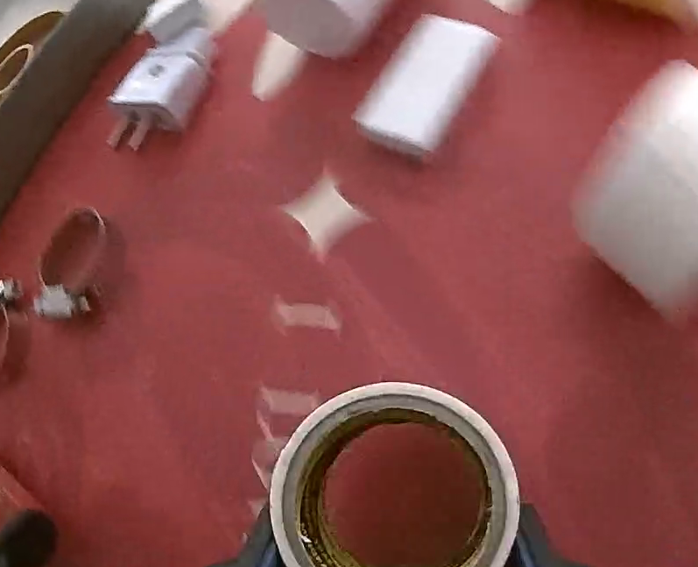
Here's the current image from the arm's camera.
(1) Which is further off, the spot at (605, 47) or the spot at (13, 46)?
Solution: The spot at (13, 46)
(2) Estimate the distance between the camera and the spot at (52, 272). (Unit: centimeters)
Solution: 18.8 cm
(3) What's the z-distance of the spot at (128, 110) from the camera? (Unit: centimeters)
Solution: 19.3 cm
